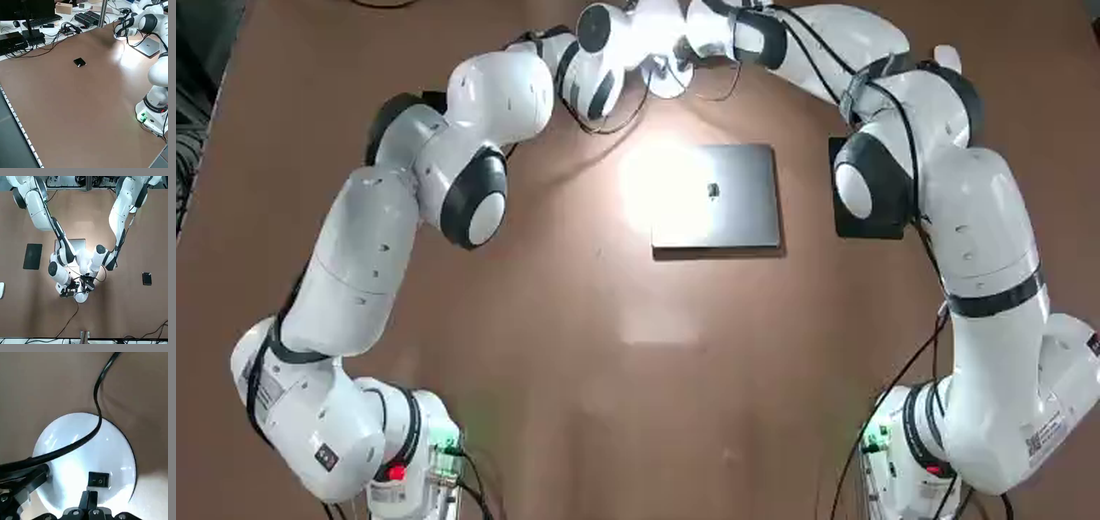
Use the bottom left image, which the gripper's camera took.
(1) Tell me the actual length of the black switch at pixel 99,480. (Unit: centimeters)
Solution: 2.4
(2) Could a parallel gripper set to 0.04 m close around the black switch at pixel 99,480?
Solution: Yes
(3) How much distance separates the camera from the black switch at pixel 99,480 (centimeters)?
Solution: 18.0
